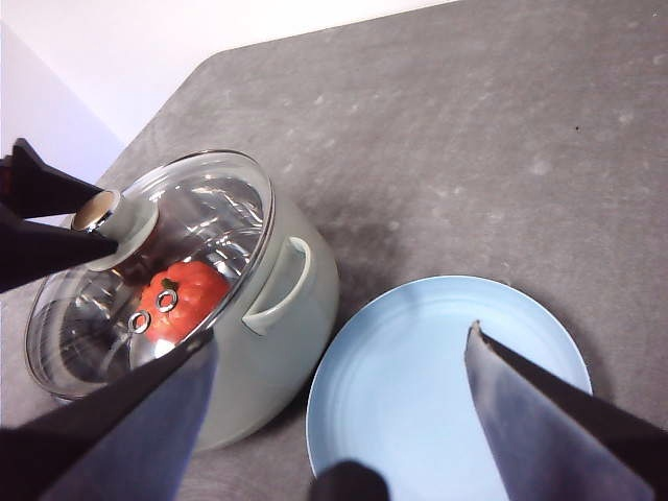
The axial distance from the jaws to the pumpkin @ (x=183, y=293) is 23 cm.
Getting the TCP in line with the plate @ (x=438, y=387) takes 7 cm to the right and 15 cm down.
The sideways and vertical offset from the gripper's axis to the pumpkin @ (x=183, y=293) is 13 cm to the left and 10 cm down.
